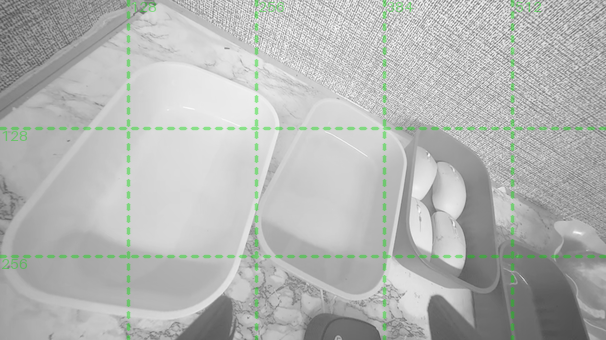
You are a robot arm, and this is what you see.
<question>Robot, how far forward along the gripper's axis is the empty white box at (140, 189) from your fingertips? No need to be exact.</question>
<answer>0.17 m.</answer>
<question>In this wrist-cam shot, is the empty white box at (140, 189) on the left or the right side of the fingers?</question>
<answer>Left.</answer>
